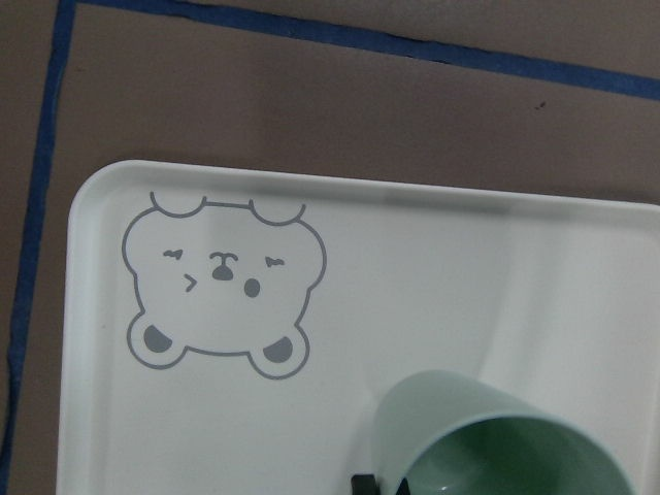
the depth at the spot at column 111, row 388? In centimeters, please. Tell me briefly.
Estimated at 24 centimetres.
the depth at the spot at column 301, row 156? In centimeters, please. Tell me briefly.
Estimated at 24 centimetres.
the depth at the spot at column 556, row 233? In centimeters, please. Tell me briefly.
Estimated at 24 centimetres.
the depth at the spot at column 170, row 145? In centimeters, please. Tell me briefly.
Estimated at 24 centimetres.
the depth at the spot at column 77, row 396? In centimeters, please. Tell me briefly.
Estimated at 24 centimetres.
the depth at the spot at column 543, row 303? In centimeters, please. Tell me briefly.
Estimated at 24 centimetres.
